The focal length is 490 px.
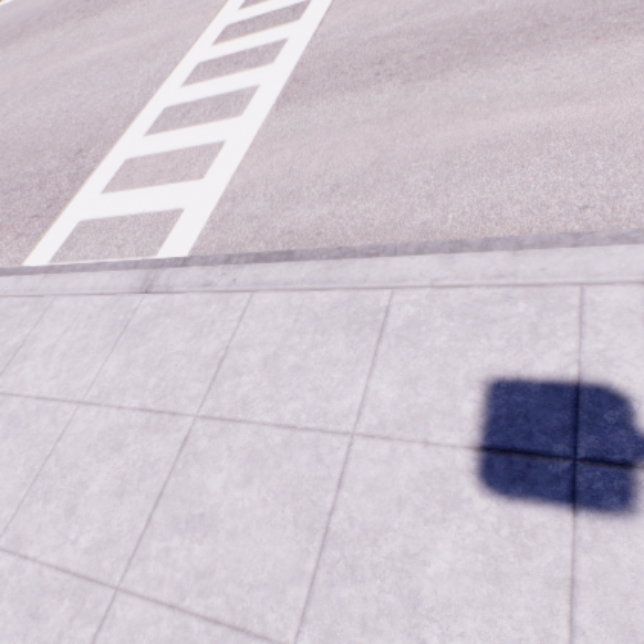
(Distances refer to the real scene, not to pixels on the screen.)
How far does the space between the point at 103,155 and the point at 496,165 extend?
6.30 meters

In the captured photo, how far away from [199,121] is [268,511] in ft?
21.5

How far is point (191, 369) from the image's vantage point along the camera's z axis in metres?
3.92

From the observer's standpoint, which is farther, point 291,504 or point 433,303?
point 433,303

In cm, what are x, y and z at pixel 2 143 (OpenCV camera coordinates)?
(-667, -364, 1051)

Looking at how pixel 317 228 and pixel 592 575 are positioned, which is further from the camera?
pixel 317 228

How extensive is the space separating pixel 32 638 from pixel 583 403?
11.9ft

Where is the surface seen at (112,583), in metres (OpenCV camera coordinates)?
(-1.33, 1.67, 2.88)

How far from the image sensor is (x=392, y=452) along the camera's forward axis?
114 inches

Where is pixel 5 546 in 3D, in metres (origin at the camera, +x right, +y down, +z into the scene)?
(-2.32, 1.65, 3.33)

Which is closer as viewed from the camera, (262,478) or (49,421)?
(262,478)

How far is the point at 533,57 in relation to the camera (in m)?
5.78

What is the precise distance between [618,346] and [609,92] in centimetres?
317

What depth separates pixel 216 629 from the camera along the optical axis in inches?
98.8

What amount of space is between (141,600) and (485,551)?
6.66 ft

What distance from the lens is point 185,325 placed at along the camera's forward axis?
4.31m

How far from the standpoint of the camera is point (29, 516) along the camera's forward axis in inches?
136

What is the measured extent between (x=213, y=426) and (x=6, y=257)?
539 centimetres

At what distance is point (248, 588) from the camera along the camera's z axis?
2609 millimetres

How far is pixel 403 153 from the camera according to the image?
17.7 feet

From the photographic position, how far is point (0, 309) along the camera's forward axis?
5.56 m

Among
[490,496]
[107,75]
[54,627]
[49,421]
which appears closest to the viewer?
[490,496]

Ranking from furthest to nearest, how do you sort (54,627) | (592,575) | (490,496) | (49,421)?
(49,421)
(54,627)
(490,496)
(592,575)
